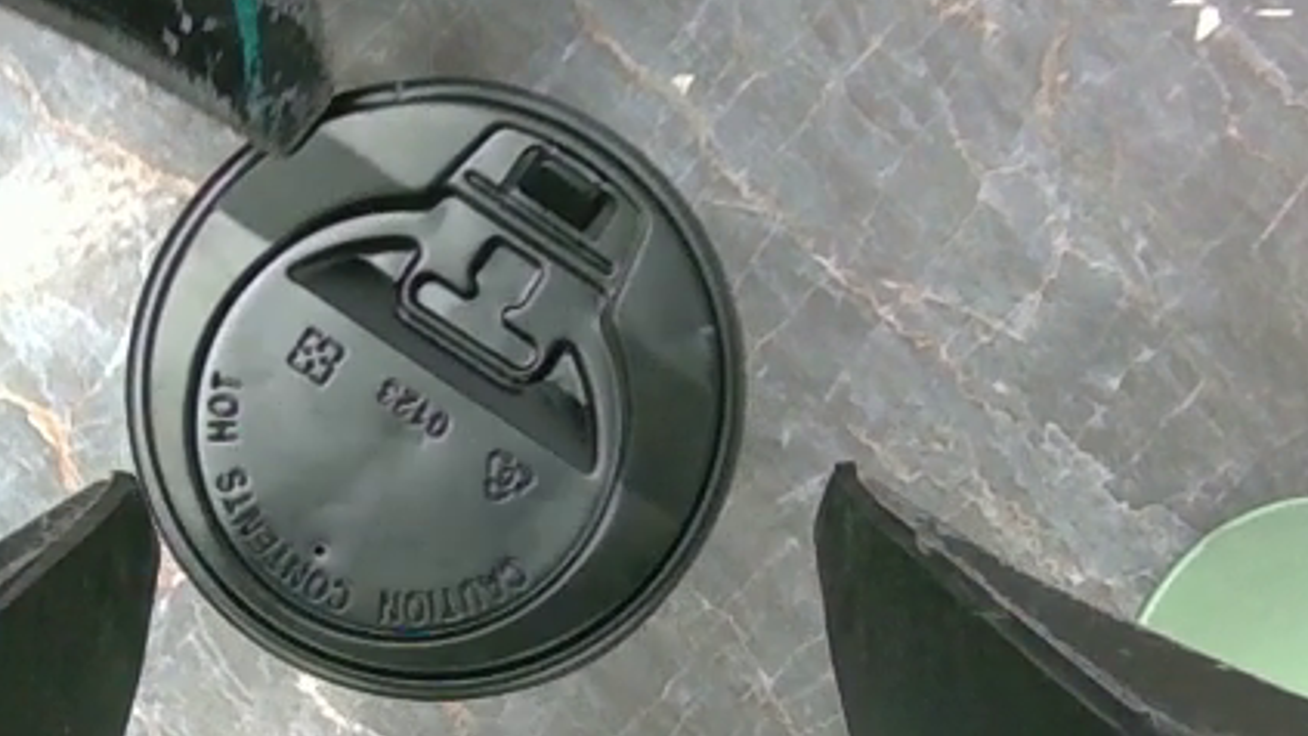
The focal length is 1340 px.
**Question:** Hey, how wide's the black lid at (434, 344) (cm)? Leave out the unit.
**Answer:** 8.2

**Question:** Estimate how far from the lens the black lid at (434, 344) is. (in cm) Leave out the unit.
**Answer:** 18.1

